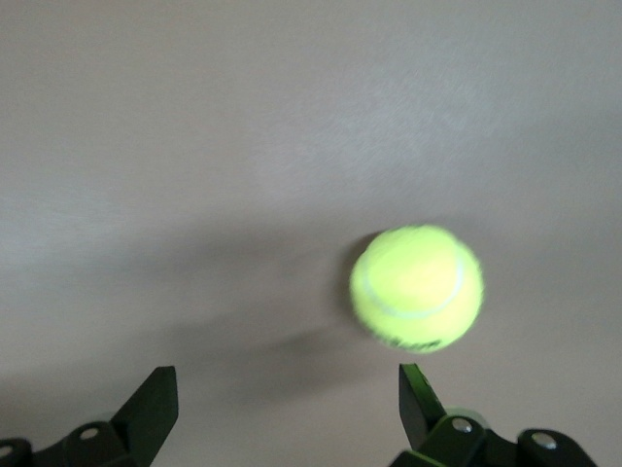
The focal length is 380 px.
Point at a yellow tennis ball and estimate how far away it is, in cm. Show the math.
Pixel: (415, 279)
Opposite edges: (371, 241), (463, 333)
Apparent size = √((463 - 371)² + (333 - 241)²) = 130 px
Physical size ≈ 6.4 cm
Depth = focal length × physical size / apparent size = 380 × 6.4 / 130 = 18.7 cm
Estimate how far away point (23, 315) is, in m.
0.242
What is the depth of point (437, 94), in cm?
22.2
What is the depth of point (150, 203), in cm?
23.2
